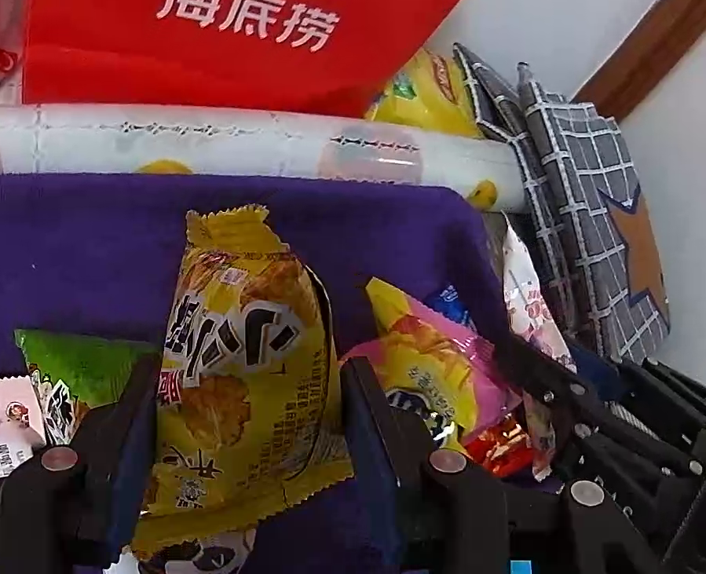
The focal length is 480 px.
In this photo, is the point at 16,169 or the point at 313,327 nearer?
the point at 313,327

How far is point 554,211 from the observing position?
388 millimetres

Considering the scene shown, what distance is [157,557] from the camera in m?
0.12

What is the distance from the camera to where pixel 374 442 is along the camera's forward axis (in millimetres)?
88

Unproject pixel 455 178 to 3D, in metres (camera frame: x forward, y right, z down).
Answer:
(0.336, 0.075, -0.075)

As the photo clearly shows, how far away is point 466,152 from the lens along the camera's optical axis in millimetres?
348

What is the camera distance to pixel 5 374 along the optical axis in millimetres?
156

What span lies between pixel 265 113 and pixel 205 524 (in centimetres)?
20.6

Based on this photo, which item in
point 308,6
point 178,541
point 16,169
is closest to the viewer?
point 178,541

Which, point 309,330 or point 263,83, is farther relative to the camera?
point 263,83

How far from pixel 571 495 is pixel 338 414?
0.06 meters

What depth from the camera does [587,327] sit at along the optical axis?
366mm

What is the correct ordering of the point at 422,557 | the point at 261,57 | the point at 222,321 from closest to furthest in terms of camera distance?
the point at 422,557 < the point at 222,321 < the point at 261,57

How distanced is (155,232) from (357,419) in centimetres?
16.1

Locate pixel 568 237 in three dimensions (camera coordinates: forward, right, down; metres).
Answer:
(0.370, 0.178, -0.036)

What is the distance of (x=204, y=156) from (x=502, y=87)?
1.062ft

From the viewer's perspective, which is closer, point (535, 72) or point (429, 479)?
point (429, 479)

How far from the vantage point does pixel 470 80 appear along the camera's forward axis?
0.43 m

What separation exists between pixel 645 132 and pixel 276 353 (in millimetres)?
701

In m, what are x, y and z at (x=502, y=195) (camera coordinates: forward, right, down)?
(0.382, 0.125, -0.072)

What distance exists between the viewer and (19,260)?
0.18 metres

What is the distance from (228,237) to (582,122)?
1.684 ft

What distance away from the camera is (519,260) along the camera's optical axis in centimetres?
21.1
